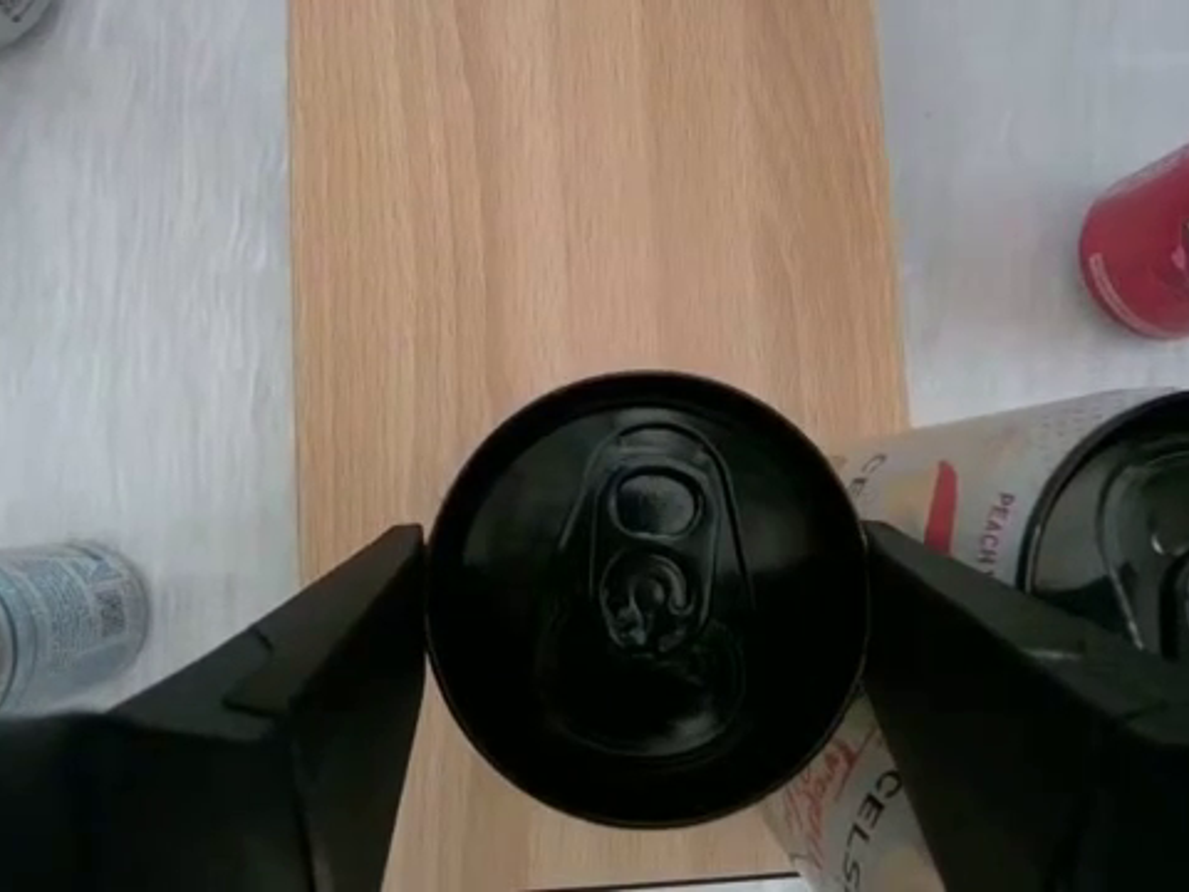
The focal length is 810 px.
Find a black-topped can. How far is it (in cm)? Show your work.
Location: (647, 615)
Endpoints: (646, 375), (646, 826)
Size in pixels = 826 - 375 = 451 px
True size ≈ 5.4 cm
Distance = focal length · true size / size in pixels = 810 · 5.4 / 451 = 9.7 cm
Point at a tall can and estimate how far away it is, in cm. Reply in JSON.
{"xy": [1153, 506], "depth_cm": 10.1}
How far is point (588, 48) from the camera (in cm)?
26.2
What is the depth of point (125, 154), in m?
0.30
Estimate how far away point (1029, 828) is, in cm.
7.0
